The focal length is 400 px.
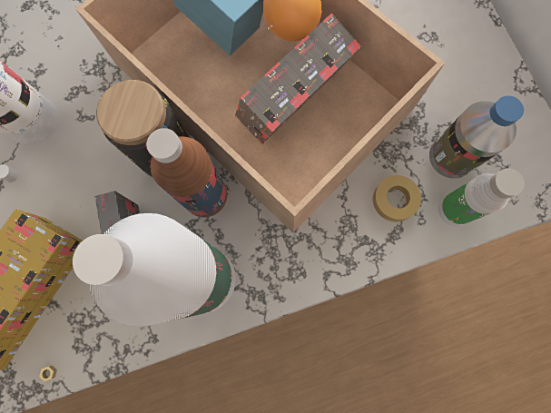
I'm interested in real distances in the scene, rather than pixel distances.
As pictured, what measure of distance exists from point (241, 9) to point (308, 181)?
0.237m

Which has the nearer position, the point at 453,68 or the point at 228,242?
the point at 228,242

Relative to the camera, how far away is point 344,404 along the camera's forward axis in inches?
53.70

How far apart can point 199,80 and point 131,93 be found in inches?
6.95

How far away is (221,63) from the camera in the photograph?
24.03 inches

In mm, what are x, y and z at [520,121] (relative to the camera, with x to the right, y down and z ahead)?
(360, -126, 581)

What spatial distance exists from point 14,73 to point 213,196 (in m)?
0.300

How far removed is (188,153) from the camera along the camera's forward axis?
1.318 ft

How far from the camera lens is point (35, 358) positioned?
20.74 inches

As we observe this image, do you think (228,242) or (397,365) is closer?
(228,242)

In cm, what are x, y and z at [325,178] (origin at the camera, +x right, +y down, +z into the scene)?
(5.6, -3.2, 44.5)

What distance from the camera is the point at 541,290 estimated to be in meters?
1.428

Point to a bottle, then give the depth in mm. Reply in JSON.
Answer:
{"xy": [186, 172], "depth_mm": 408}

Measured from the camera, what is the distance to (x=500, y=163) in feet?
1.862

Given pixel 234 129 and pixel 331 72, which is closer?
pixel 331 72

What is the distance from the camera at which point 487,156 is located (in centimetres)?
47.5

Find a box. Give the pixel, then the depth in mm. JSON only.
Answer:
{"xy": [296, 78], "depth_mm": 500}

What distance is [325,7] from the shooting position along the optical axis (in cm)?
55.5

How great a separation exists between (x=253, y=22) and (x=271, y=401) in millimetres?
1236
